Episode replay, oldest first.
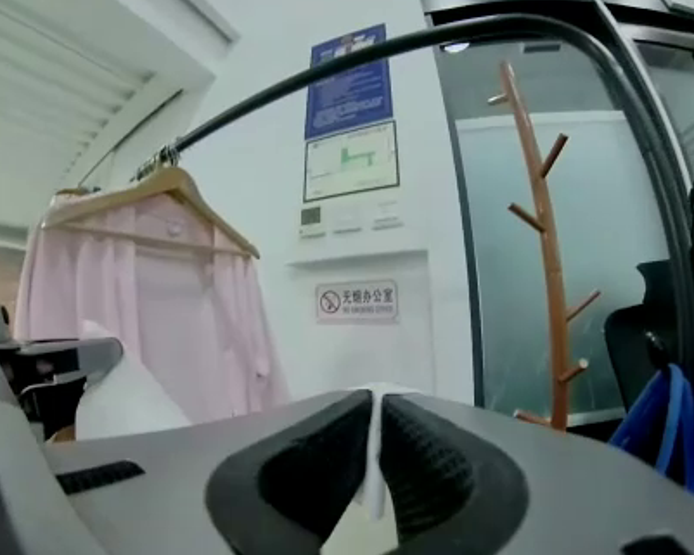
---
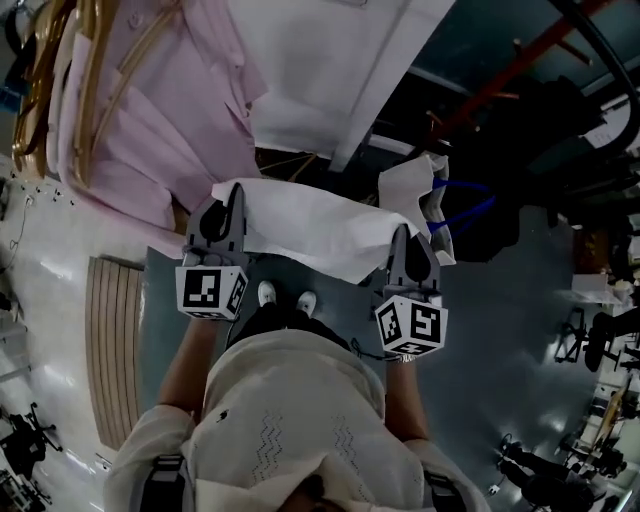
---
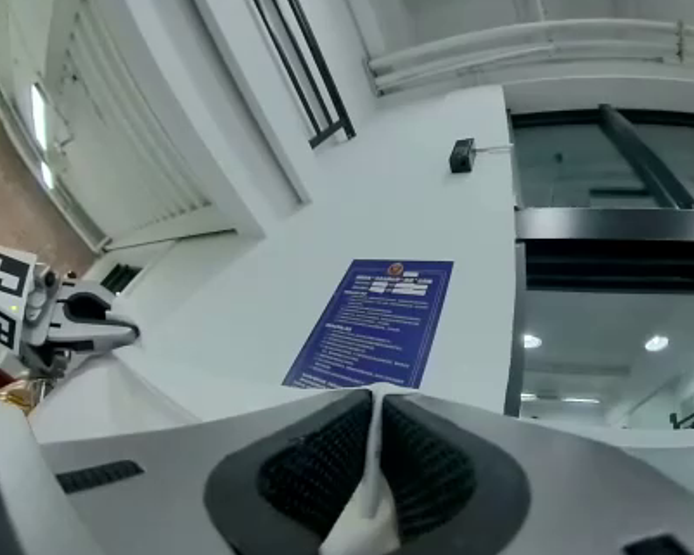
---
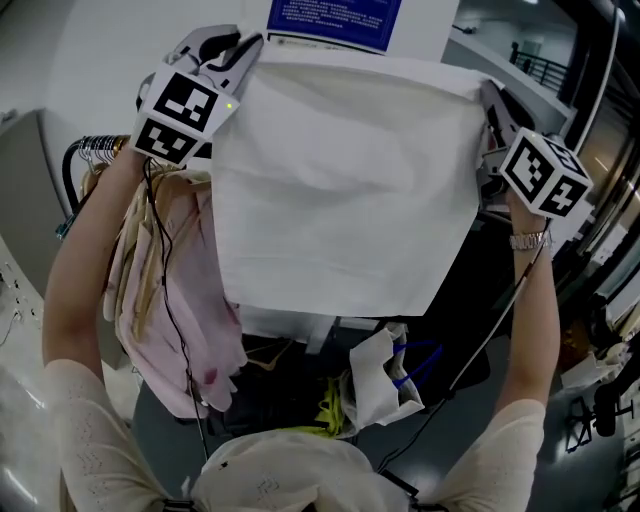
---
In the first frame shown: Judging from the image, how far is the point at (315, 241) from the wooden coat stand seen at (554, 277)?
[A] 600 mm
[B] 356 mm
[A] 600 mm
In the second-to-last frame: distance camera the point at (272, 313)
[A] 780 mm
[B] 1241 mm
[A] 780 mm
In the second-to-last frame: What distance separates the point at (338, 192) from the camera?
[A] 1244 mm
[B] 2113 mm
[A] 1244 mm
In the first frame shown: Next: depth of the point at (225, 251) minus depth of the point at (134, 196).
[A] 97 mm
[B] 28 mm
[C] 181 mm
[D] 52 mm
[C] 181 mm
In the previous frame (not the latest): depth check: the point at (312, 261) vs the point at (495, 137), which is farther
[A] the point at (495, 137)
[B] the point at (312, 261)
[A] the point at (495, 137)
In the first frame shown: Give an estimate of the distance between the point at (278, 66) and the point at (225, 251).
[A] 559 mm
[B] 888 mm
[B] 888 mm
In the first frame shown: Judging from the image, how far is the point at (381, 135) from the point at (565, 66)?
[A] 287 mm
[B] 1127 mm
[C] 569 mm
[B] 1127 mm
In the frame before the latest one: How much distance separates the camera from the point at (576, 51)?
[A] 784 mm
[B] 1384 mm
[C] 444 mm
[B] 1384 mm
